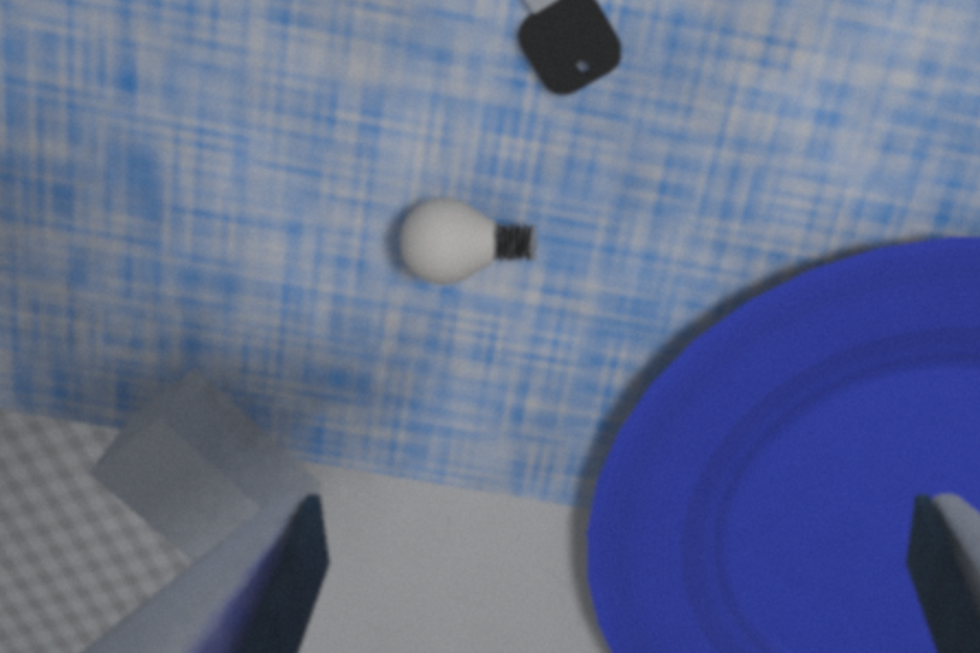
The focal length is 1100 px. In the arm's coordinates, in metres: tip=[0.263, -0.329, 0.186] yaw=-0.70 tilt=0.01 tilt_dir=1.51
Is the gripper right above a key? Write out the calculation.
Key: at (560, 27)
Where the gripper would land: (622, 53)
Offset right in the image ≈ -0.018 m
Offset up in the image ≈ 0.009 m
Image right, in the arm's axes = (cos(yaw), sin(yaw)) = (cos(-0.70), sin(-0.70)) = (0.765, -0.644)
Image up, in the arm's axes = (-sin(yaw), cos(yaw)) = (0.644, 0.765)
Move = offset right × image right + offset up × image up = -0.018 × (0.765, -0.644) + 0.009 × (0.644, 0.765) = (-0.008, 0.018) m
Goal = tip + move = (0.263, -0.329) + (-0.008, 0.018) = (0.255, -0.311) m
Length of the move = √((-0.008)² + 0.018²) = 0.01970 m
Lined up (within 0.02 m)? 0.01970 < 0.02, so yes
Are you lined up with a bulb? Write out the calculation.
Bulb: at (459, 242)
Where the gripper would land: (622, 53)
Offset right in the image ≈ -0.047 m
Offset up in the image ≈ -0.049 m
Image right, in the arm's axes = (cos(yaw), sin(yaw)) = (cos(-0.70), sin(-0.70)) = (0.765, -0.644)
Image up, in the arm's axes = (-sin(yaw), cos(yaw)) = (0.644, 0.765)
Move = offset right × image right + offset up × image up = -0.047 × (0.765, -0.644) + (-0.049) × (0.644, 0.765) = (-0.068, -0.007) m
Goal = tip + move = (0.263, -0.329) + (-0.068, -0.007) = (0.195, -0.336) m
Length of the move = √((-0.068)² + (-0.007)²) = 0.068 m
Lined up (within 0.02 m)? 0.068 ≥ 0.02, so no
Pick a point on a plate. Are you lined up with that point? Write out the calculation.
Plate: at (935, 397)
Where the gripper would land: (622, 53)
Offset right in the image ≈ 0.103 m
Offset up in the image ≈ -0.113 m
Image right, in the arm's axes = (cos(yaw), sin(yaw)) = (cos(-0.70), sin(-0.70)) = (0.765, -0.644)
Image up, in the arm's axes = (-sin(yaw), cos(yaw)) = (0.644, 0.765)
Move = offset right × image right + offset up × image up = 0.103 × (0.765, -0.644) + (-0.113) × (0.644, 0.765) = (0.006, -0.153) m
Goal = tip + move = (0.263, -0.329) + (0.006, -0.153) = (0.269, -0.482) m
Length of the move = √(0.006² + (-0.153)²) = 0.153 m
Lined up (within 0.02 m)? 0.153 ≥ 0.02, so no
